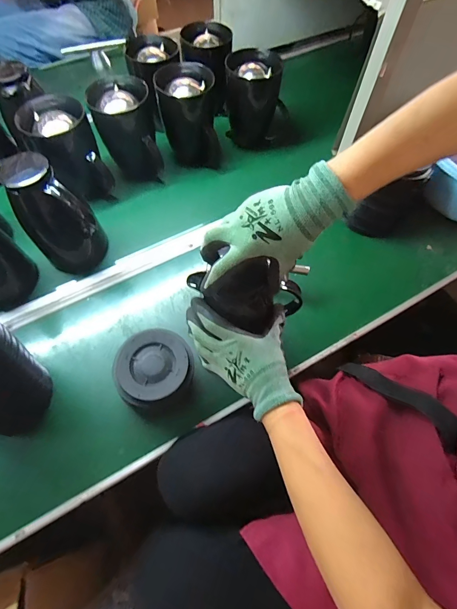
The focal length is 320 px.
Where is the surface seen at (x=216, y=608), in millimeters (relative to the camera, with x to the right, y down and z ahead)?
(-16, 391, 412)

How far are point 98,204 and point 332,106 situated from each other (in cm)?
98.6

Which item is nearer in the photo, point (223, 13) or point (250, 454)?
point (250, 454)

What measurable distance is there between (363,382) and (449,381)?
112 millimetres

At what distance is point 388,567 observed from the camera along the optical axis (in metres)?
0.27

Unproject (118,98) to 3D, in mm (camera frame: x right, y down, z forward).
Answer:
(-235, -443, 668)

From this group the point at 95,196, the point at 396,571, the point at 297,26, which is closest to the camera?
the point at 396,571

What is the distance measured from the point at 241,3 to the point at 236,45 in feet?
0.37

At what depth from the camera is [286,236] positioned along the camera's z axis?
12.64 inches

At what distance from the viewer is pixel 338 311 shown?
2.042 ft

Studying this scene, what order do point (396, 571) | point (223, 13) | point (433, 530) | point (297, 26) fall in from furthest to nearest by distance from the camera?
point (297, 26) → point (223, 13) → point (433, 530) → point (396, 571)

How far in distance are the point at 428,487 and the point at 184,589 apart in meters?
0.34

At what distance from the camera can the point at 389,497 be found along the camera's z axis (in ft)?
1.27

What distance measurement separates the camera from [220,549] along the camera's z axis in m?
0.43

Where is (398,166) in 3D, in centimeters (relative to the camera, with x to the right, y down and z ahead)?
(16.2, -13.2, 29.8)

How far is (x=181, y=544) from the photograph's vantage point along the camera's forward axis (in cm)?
43.9

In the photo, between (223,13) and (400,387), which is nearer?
(400,387)

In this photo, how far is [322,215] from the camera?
30.7 centimetres

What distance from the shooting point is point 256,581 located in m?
0.41

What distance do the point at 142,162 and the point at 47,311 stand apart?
401mm

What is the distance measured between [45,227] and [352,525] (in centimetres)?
65.0

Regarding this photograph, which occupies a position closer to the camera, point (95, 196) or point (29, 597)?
point (29, 597)

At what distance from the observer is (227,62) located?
28.36 inches
